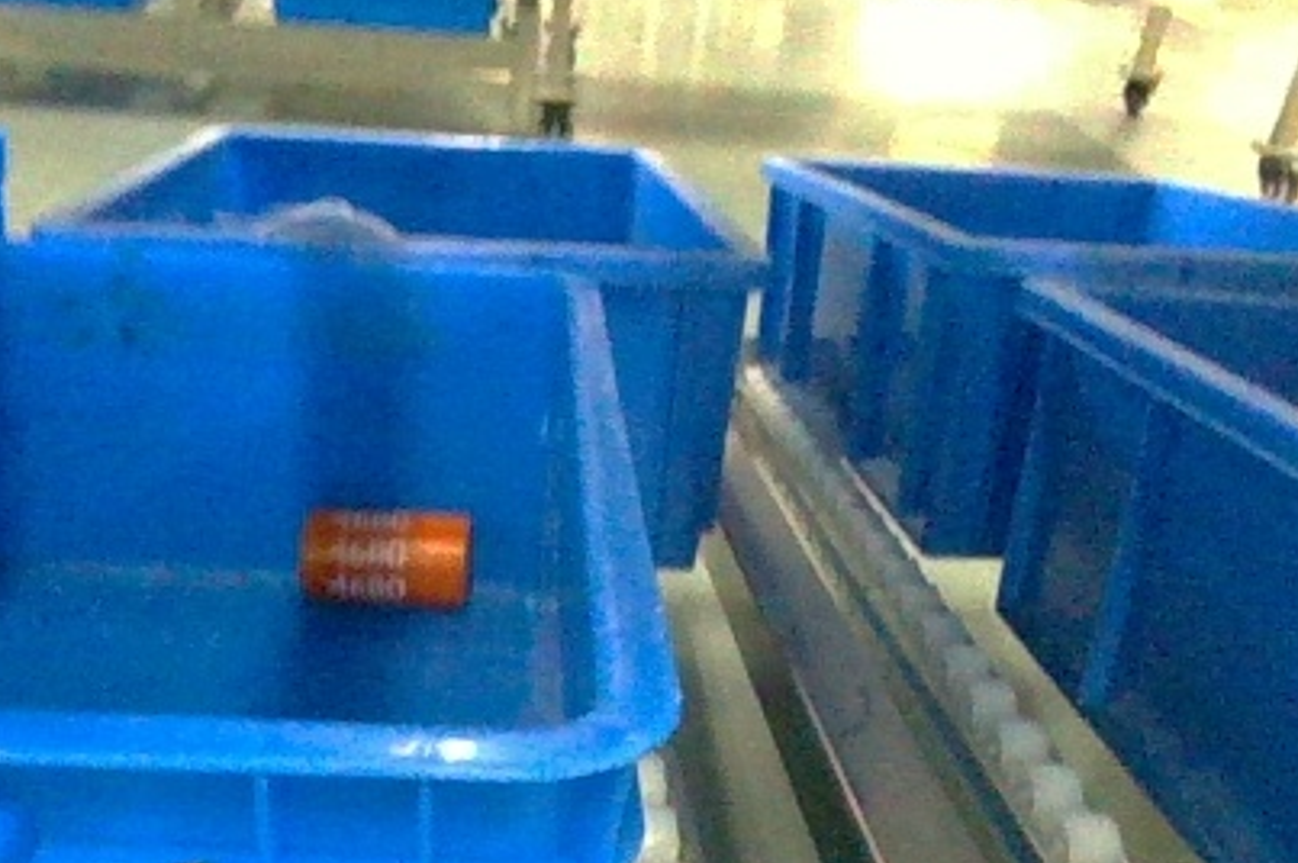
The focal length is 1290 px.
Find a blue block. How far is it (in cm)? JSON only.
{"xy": [900, 262], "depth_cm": 73.0}
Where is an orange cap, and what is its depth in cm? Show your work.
Location: (365, 552)
Edge pixels: (300, 553), (468, 561)
Size in pixels = √((468 - 300)² + (561 - 553)²) = 168 px
Physical size ≈ 7.8 cm
Distance = focal length × physical size / size in pixels = 1290 × 7.8 / 168 = 59.9 cm
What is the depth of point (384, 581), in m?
0.60
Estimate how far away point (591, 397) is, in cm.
40.4
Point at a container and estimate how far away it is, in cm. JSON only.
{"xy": [600, 214], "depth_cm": 98.9}
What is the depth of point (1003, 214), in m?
0.99
